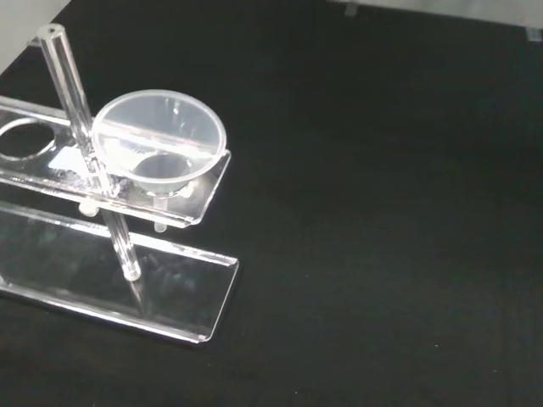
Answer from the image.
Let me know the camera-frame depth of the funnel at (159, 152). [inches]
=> 15.8
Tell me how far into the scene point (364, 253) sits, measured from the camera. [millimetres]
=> 562
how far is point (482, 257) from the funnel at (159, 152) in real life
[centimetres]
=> 36.8
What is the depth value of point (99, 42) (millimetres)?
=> 799
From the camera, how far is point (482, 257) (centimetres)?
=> 56.5
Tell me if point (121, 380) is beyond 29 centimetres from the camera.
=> Yep.
